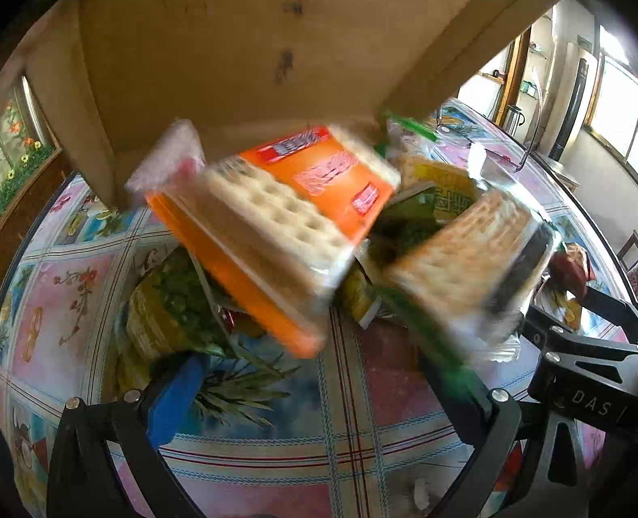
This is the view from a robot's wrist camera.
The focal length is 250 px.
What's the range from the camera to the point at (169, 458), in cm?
7.3 cm
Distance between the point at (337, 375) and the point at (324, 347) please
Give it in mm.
15 mm
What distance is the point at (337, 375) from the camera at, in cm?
10.5 cm
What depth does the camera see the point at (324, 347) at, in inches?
4.5 in
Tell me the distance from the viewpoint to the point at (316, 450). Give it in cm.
8.2 cm
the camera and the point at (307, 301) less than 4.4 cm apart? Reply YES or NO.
NO
